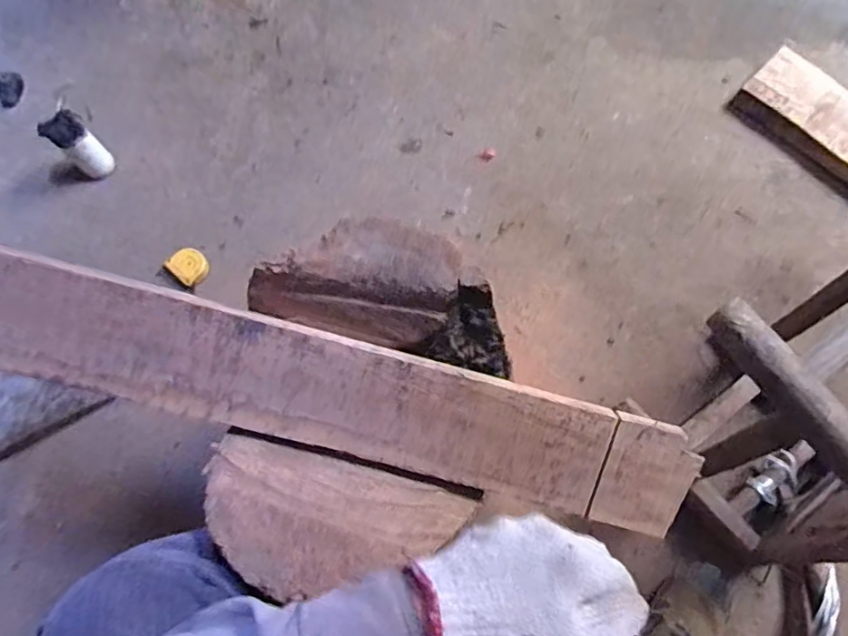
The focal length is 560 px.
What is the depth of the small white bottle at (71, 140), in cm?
93.1
